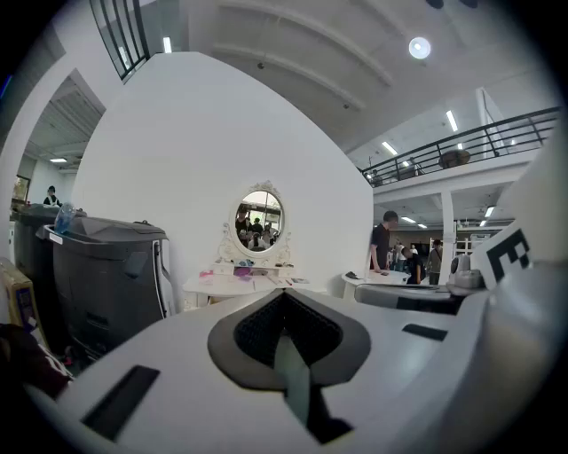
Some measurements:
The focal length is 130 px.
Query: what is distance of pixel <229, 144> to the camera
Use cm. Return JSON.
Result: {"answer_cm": 109.8}
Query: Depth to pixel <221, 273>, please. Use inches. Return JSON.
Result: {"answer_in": 37.0}
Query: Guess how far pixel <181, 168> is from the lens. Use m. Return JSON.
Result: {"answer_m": 0.948}
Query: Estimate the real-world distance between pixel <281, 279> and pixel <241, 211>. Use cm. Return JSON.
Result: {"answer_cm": 67.5}
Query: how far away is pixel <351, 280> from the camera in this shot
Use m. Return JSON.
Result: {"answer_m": 1.259}
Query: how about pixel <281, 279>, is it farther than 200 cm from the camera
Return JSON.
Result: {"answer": false}
